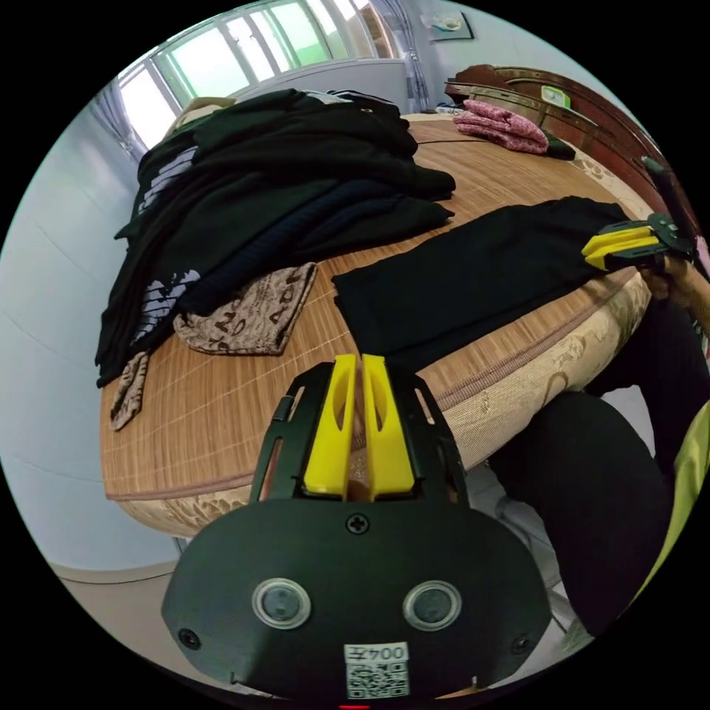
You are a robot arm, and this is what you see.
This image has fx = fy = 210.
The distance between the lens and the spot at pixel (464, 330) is 0.207m.
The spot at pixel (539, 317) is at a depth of 0.193m.
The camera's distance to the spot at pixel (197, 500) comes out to 0.208m.
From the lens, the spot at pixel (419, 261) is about 0.253m away.
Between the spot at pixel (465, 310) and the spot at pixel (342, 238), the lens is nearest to the spot at pixel (465, 310).
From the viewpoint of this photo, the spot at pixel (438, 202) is 0.319m away.
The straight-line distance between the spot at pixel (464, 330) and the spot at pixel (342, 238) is 0.220m.
